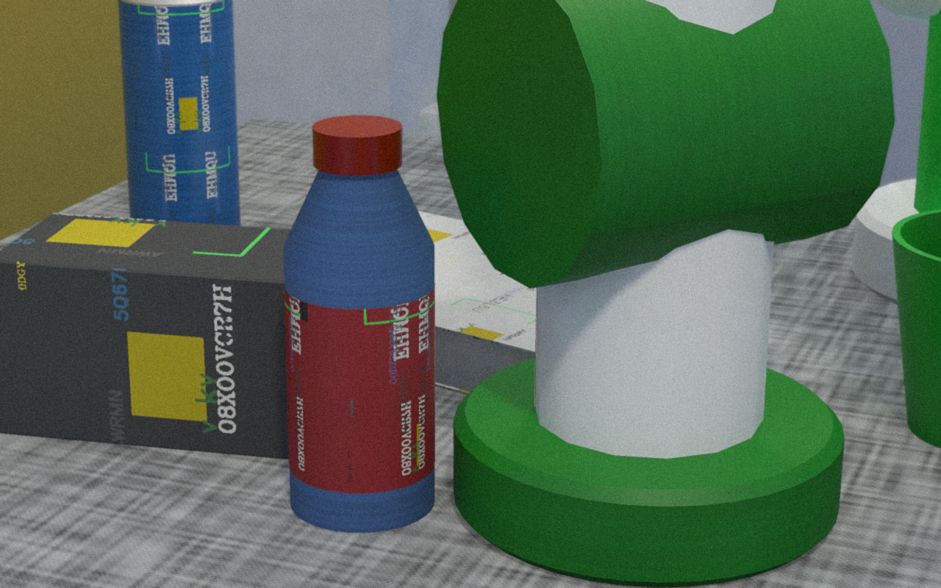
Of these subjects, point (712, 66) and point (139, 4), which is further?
point (139, 4)

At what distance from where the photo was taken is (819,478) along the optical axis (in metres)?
0.643

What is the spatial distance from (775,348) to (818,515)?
196mm

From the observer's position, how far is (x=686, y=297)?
2.051 feet

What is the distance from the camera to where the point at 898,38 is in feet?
13.164

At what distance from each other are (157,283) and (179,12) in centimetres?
21.3

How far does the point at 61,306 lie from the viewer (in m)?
0.722

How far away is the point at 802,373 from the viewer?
2.656 ft

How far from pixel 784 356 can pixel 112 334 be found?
0.287 meters

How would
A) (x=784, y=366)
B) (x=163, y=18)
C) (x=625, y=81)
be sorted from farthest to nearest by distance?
(x=163, y=18) > (x=784, y=366) > (x=625, y=81)

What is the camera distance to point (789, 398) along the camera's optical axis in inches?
27.27

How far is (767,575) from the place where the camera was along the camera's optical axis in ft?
2.098

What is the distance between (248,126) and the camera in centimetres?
119.3

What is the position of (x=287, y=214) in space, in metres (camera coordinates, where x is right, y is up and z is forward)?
(-0.096, 0.041, 1.018)

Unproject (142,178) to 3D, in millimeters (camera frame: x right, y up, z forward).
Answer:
(-154, 54, 914)

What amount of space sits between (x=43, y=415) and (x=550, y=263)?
0.234 meters

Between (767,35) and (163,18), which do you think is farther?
(163,18)

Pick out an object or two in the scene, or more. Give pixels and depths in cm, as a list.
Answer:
- bottle (360, 336): 64.3 cm
